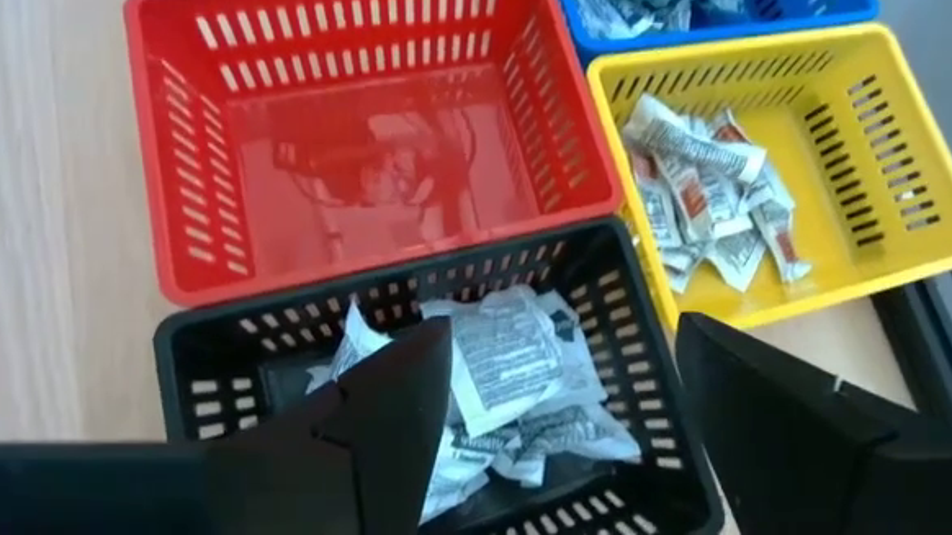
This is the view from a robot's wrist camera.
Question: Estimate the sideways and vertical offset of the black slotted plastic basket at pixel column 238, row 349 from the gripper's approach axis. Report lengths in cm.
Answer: left: 10.5 cm; down: 4.3 cm

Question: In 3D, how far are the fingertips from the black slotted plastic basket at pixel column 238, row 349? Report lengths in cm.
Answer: about 13.0 cm

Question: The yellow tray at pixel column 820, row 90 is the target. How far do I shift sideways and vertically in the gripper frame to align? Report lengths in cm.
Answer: right: 14.5 cm; up: 3.5 cm

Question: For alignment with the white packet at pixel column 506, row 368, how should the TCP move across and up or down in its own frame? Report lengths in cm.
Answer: left: 1.2 cm; down: 5.2 cm

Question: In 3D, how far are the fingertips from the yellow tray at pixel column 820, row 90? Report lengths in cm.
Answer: about 23.5 cm

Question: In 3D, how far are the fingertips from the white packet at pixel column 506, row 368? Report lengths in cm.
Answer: about 8.5 cm

